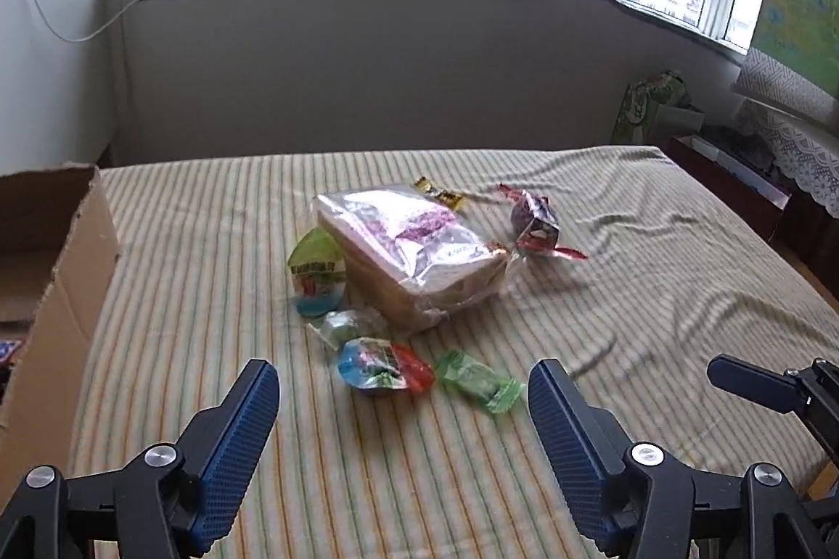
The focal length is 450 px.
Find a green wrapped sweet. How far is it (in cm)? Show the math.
Position in the image: (477, 381)
Edge pixels: (434, 360), (516, 403)
Span in the image = √((516 − 434)² + (403 − 360)²) = 93 px
Real span ≈ 4.9 cm
Depth = focal length × real span / span in the image = 450 × 4.9 / 93 = 23.7 cm
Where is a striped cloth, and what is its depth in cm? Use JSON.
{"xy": [427, 528], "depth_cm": 15.9}
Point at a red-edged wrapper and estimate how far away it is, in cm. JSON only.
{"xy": [533, 225], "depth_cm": 30.9}
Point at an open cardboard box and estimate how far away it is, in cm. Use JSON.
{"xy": [72, 290], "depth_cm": 17.8}
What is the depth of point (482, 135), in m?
0.905
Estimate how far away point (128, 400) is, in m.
0.182
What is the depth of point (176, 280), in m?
0.255
